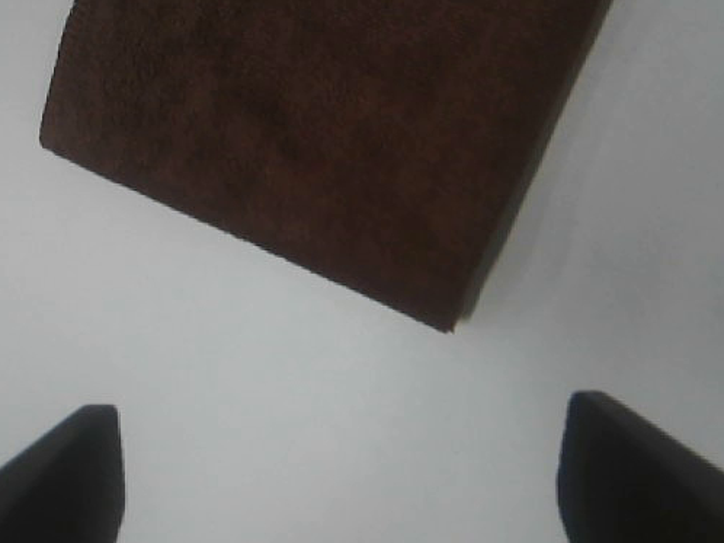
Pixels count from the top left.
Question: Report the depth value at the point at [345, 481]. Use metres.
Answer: 0.265

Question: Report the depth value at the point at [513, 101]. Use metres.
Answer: 0.213

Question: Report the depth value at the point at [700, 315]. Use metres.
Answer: 0.213

